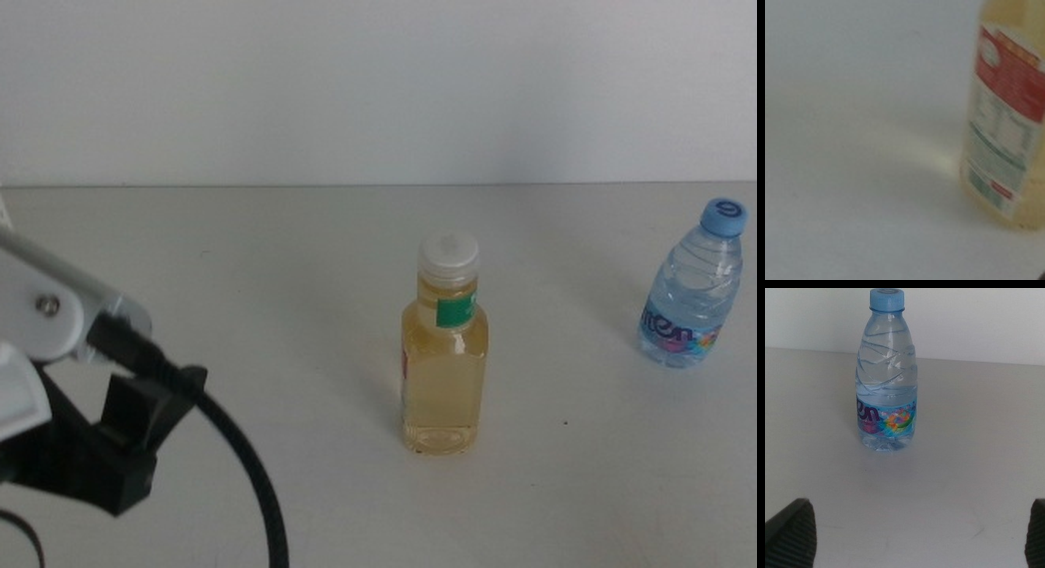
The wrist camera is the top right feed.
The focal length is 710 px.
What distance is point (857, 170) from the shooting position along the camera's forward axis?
0.394 metres

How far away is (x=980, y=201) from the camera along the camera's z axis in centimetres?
37.0

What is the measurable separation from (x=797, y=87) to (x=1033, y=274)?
0.177 meters

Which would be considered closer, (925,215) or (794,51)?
(925,215)

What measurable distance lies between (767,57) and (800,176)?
98mm

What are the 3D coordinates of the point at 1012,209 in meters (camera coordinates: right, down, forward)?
(0.051, 0.034, 0.355)

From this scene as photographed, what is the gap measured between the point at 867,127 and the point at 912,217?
2.60 inches

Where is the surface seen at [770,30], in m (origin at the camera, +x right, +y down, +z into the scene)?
(-0.088, -0.072, 0.464)

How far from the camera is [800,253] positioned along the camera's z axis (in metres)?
0.359

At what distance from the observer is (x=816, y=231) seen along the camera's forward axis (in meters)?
0.368

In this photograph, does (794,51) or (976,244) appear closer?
(976,244)

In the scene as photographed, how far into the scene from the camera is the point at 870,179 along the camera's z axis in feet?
1.280

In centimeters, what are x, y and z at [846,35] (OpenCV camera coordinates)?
(-3.8, -6.7, 46.2)

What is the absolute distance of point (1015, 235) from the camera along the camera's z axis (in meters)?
0.370

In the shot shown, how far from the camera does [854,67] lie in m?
0.443

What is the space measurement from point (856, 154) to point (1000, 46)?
0.453 ft

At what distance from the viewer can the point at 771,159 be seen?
0.398 meters

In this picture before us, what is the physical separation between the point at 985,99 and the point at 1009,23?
4.4cm

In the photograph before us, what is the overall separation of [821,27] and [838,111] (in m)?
0.074

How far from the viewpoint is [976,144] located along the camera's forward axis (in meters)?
0.345
